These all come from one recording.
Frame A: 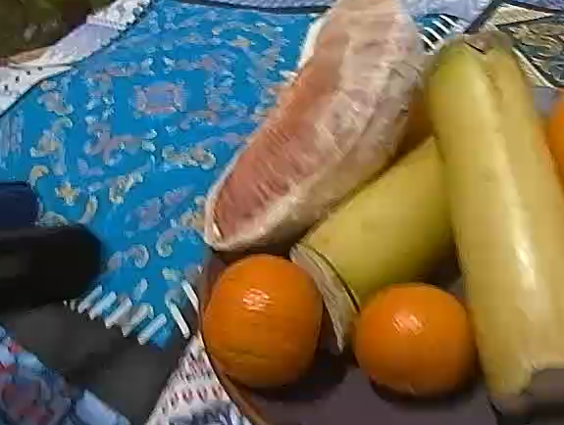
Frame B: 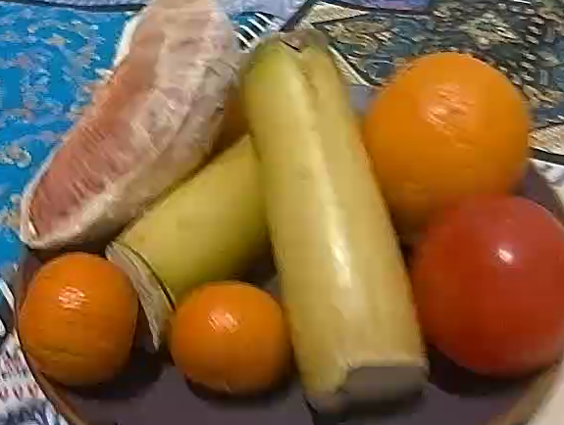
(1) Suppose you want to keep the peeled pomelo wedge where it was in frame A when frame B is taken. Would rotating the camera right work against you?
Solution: yes
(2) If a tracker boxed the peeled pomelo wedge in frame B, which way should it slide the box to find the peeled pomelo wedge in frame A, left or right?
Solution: right
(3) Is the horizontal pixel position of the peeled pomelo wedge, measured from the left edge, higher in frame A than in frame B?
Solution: yes
